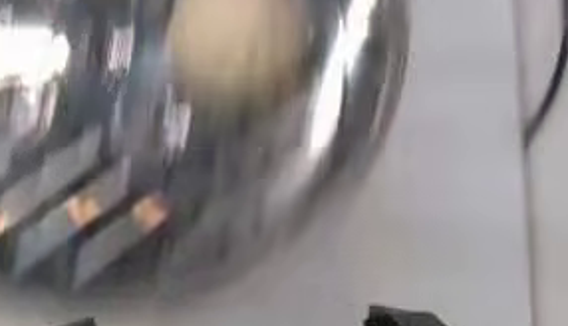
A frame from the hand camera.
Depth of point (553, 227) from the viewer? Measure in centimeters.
54.9cm
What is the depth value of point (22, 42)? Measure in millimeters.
336mm
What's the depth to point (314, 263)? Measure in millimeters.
514mm
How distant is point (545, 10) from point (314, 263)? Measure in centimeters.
29.4cm
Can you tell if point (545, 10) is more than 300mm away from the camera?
yes
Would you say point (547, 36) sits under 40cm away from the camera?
no
